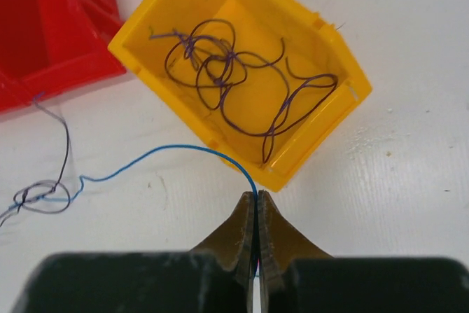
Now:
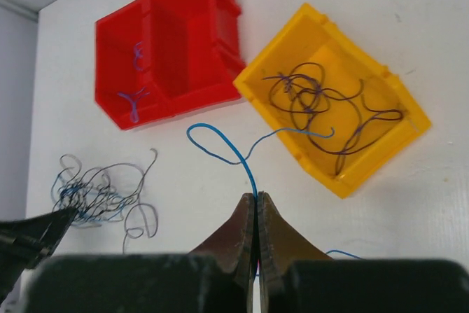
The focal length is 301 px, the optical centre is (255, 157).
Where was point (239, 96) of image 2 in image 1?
[122, 70]
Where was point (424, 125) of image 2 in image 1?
[364, 90]
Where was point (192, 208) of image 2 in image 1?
[78, 228]
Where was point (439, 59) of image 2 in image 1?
[368, 11]
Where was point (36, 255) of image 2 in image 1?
out of view
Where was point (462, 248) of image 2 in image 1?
[412, 229]
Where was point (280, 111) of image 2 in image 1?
[182, 87]
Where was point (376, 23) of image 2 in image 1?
out of view
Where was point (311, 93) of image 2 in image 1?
[220, 61]
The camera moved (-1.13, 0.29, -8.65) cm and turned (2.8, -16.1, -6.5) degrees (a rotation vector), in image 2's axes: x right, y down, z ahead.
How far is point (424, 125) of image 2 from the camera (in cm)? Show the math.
In image 1: (364, 90)
Lens distortion: small
Without the rotation = (364, 90) rotated by (-2.8, 16.1, 6.5) degrees = (480, 116)
Shift in x = 480 - 424 = 56 px
Pixels from centre = 480 - 255 = 225 px
Depth = (focal length × move right - pixels from centre × move ahead) / shift = (301 × (-1.13) - 225 × (-8.65)) / 56 = (-340.13 - (-1946.25)) / 56 = 1606.12 / 56 = 28.7 cm
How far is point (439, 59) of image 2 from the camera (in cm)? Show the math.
In image 1: (368, 11)
Lens distortion: small
Without the rotation = (368, 11) rotated by (-2.8, 16.1, 6.5) degrees = (493, 26)
Shift in x = 493 - 439 = 54 px
Pixels from centre = 493 - 255 = 238 px
Depth = (focal length × move right - pixels from centre × move ahead) / shift = (301 × (-1.13) - 238 × (-8.65)) / 54 = (-340.13 - (-2058.7)) / 54 = 1718.57 / 54 = 31.8 cm
